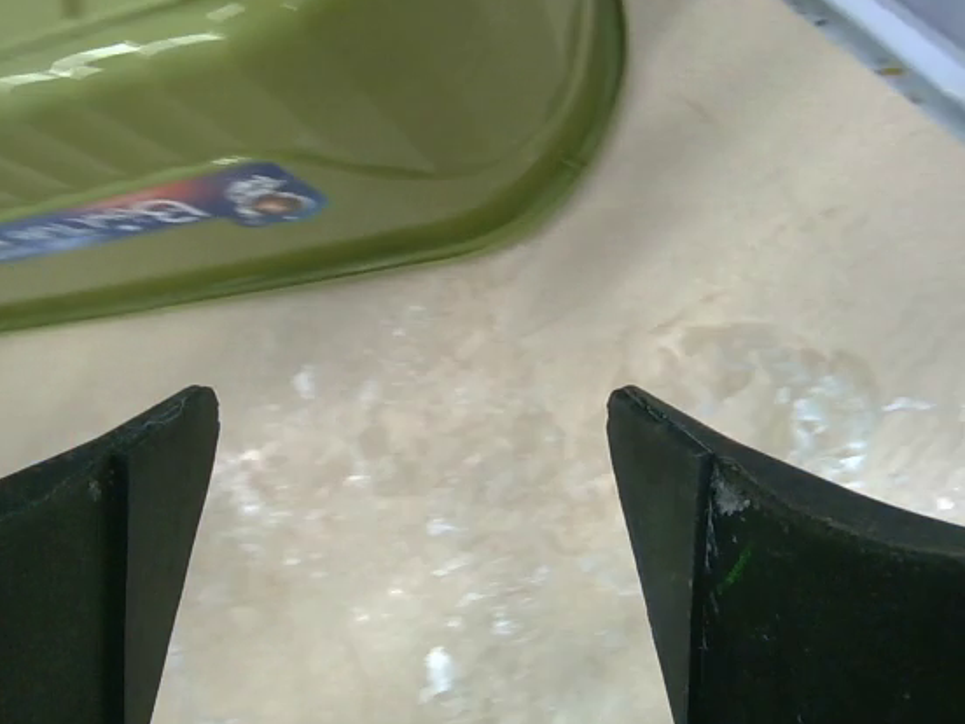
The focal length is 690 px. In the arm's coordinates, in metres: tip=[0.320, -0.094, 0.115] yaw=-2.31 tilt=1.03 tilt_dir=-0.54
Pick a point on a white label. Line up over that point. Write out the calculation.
White label: at (128, 215)
Spot straight below the gripper: (505, 402)
Error right in the picture ≈ -0.092 m
Error up in the picture ≈ 0.053 m
Picture right, in the arm's axes = (cos(yaw), sin(yaw)) = (cos(-2.31), sin(-2.31)) = (-0.674, -0.739)
Picture up, in the arm's axes = (-sin(yaw), cos(yaw)) = (0.739, -0.674)
Move = error right × picture right + error up × picture up = -0.092 × (-0.674, -0.739) + 0.053 × (0.739, -0.674) = (0.101, 0.032) m
Goal = tip + move = (0.320, -0.094) + (0.101, 0.032) = (0.421, -0.062) m
Distance to move = √(0.101² + 0.032²) = 0.106 m
Lined up already (within 0.02 m)? 0.106 ≥ 0.02, so no
